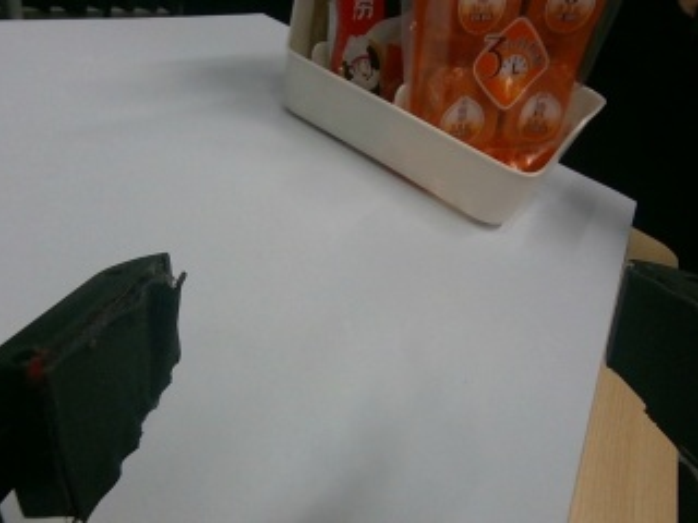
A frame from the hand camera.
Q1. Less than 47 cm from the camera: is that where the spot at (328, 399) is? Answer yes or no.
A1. yes

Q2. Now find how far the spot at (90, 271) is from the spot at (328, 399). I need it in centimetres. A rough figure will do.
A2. about 12 cm

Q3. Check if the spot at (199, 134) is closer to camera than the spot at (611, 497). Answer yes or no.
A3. no

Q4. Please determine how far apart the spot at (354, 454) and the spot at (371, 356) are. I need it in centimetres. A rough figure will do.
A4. about 5 cm

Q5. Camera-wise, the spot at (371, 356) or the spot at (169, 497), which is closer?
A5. the spot at (169, 497)

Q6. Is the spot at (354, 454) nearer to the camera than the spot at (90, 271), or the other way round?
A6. the spot at (354, 454)

